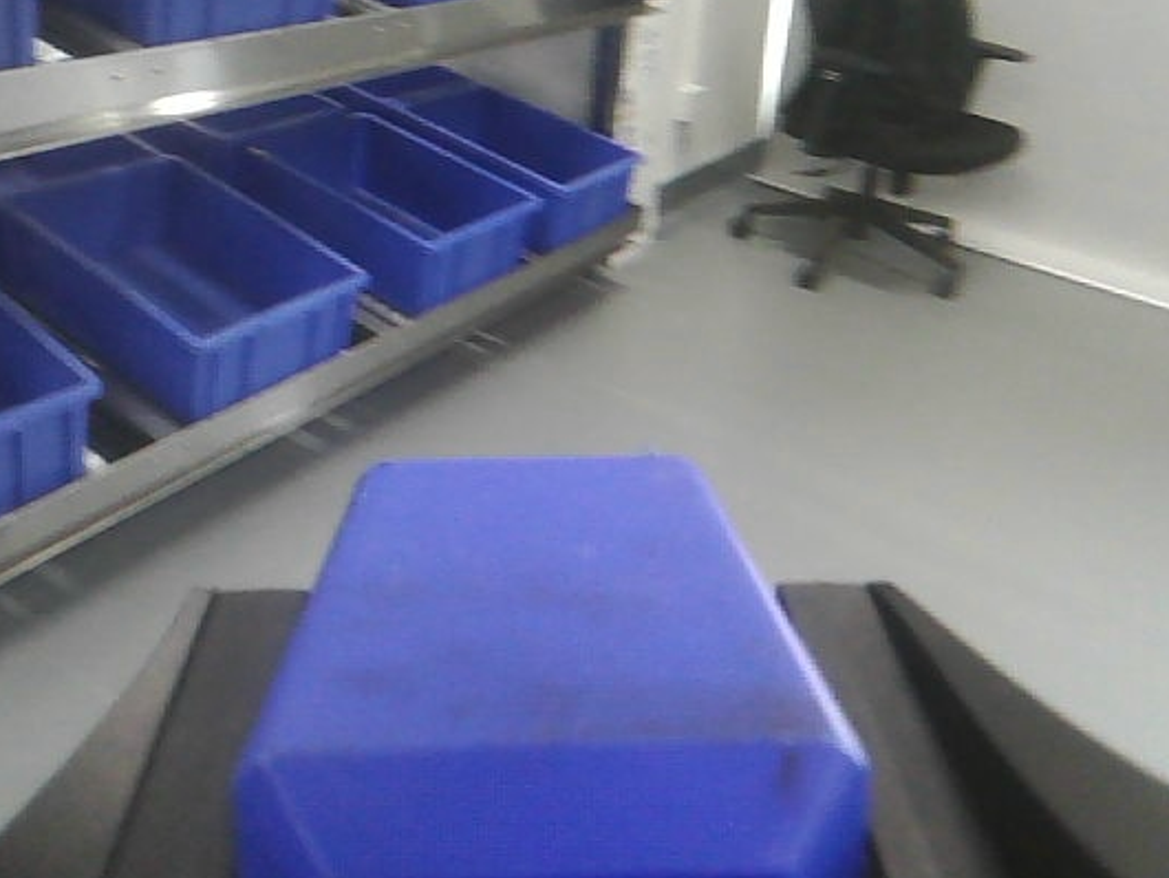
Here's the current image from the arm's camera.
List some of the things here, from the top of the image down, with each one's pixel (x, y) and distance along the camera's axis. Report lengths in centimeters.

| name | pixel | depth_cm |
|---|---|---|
| blue plastic bin | [215, 144] | 195.6 |
| blue plastic bin | [581, 177] | 240.8 |
| blue plastic bin | [429, 226] | 220.1 |

